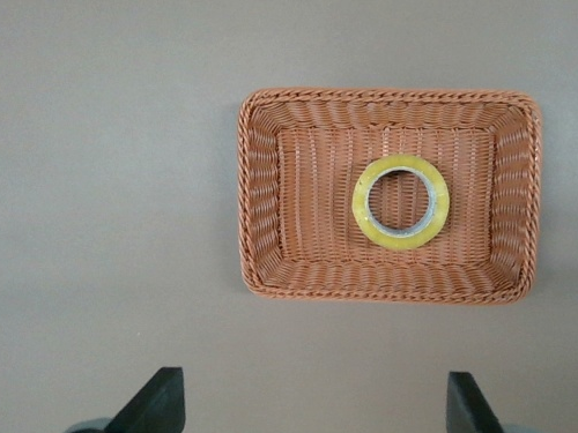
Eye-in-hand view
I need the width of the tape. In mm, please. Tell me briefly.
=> Maybe 114 millimetres.
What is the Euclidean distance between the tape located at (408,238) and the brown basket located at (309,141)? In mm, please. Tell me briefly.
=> Straight line: 176 millimetres.
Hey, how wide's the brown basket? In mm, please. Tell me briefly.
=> About 344 millimetres, judging by the image.
